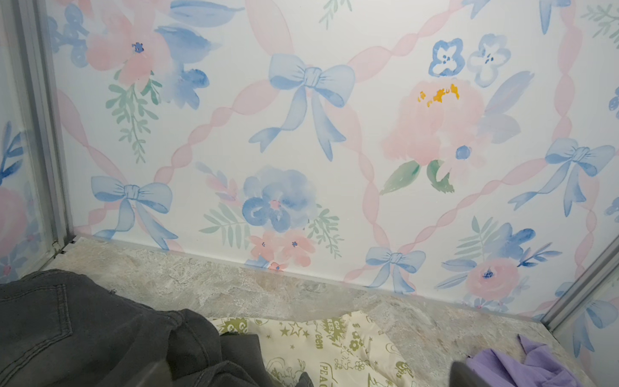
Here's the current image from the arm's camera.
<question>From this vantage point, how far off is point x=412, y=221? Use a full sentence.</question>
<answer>The distance between the camera and point x=412, y=221 comes out to 62.5 centimetres.</answer>
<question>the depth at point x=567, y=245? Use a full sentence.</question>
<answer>Relative to the camera, point x=567, y=245 sits at a depth of 68.4 centimetres.</answer>
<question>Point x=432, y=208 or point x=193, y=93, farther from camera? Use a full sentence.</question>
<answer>Looking at point x=432, y=208 and point x=193, y=93, the one further back is point x=432, y=208.</answer>
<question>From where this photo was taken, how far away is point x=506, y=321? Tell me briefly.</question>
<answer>Point x=506, y=321 is at a depth of 70.4 centimetres.</answer>
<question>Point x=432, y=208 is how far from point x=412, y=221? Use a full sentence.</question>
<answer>The segment joining point x=412, y=221 and point x=432, y=208 has a length of 4.9 centimetres.</answer>
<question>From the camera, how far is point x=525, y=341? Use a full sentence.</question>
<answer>The distance between the camera and point x=525, y=341 comes out to 65.1 centimetres.</answer>
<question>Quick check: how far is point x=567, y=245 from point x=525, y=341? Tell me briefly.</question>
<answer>As the crow flies, point x=567, y=245 to point x=525, y=341 is 23.7 centimetres.</answer>
